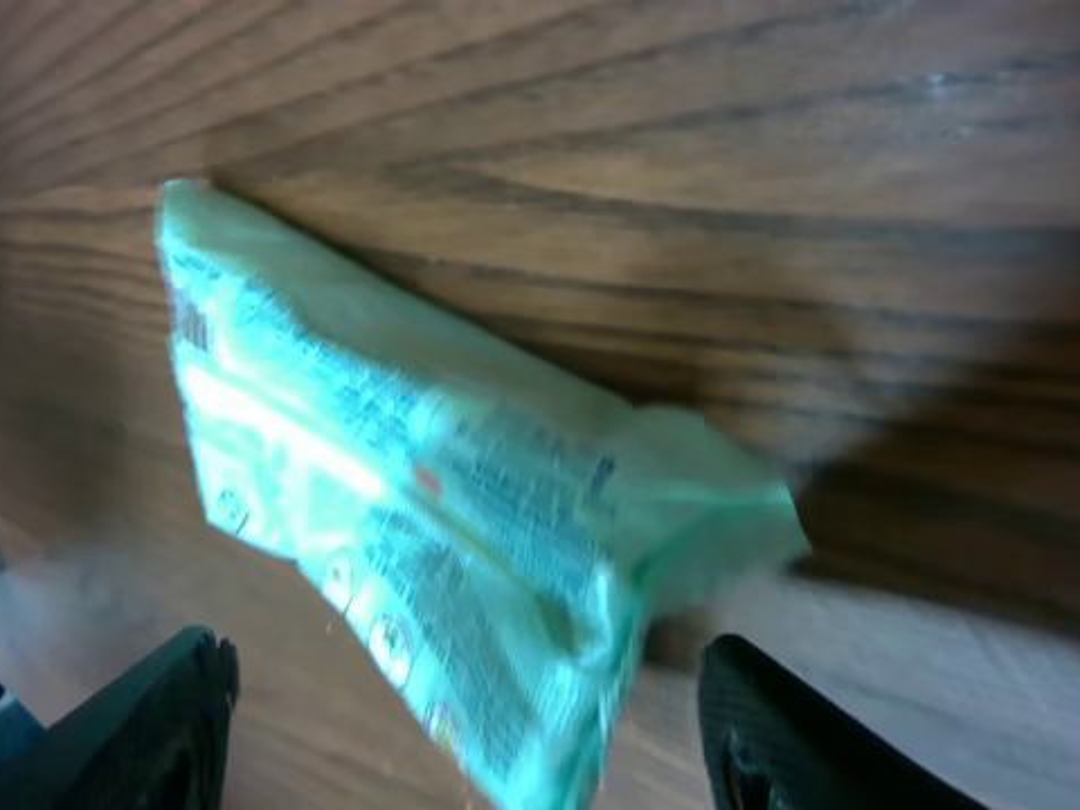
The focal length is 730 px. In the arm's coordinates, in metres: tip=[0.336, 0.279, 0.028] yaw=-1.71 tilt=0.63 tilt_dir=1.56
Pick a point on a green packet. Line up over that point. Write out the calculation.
Green packet: at (511, 514)
Where the gripper would land: (506, 640)
Offset right in the image ~ 0.000 m
Offset up in the image ~ 0.021 m
Image right, in the arm's axes = (cos(yaw), sin(yaw)) = (cos(-1.71), sin(-1.71)) = (-0.139, -0.990)
Image up, in the arm's axes = (-sin(yaw), cos(yaw)) = (0.990, -0.139)
Move = offset right * image right + offset up * image up = 0.000 * (-0.139, -0.990) + 0.021 * (0.990, -0.139) = (0.021, -0.003) m
New position = tip + move = (0.336, 0.279) + (0.021, -0.003) = (0.357, 0.276) m
Distance to move = sqrt(0.021**2 + (-0.003)**2) = 0.021 m
Already lined up (within 0.02 m)? 0.021 >= 0.02, so no
